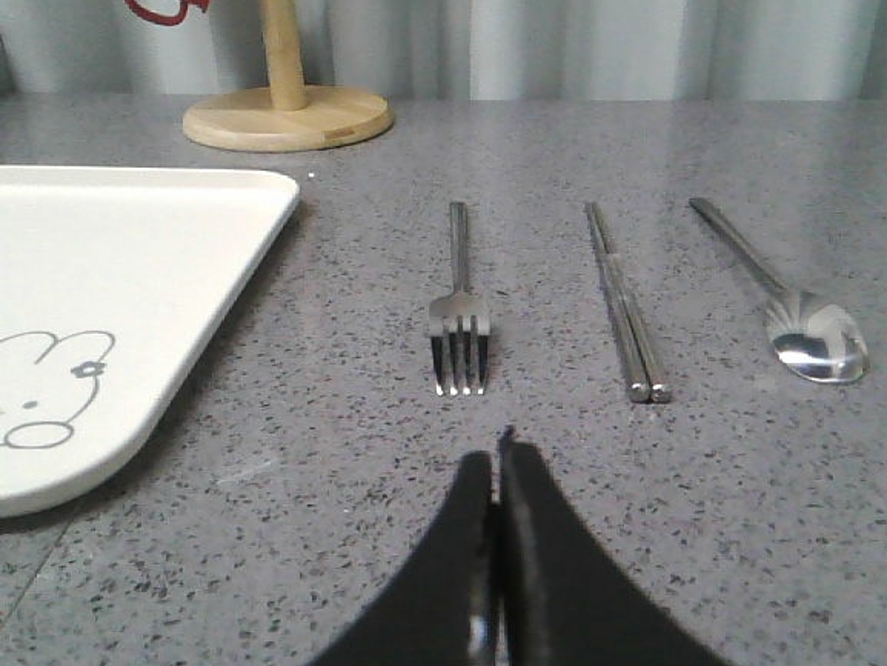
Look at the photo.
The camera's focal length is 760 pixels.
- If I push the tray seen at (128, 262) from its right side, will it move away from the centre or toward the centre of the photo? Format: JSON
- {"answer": "away from the centre"}
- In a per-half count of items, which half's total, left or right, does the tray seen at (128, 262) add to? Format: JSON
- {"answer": "left"}
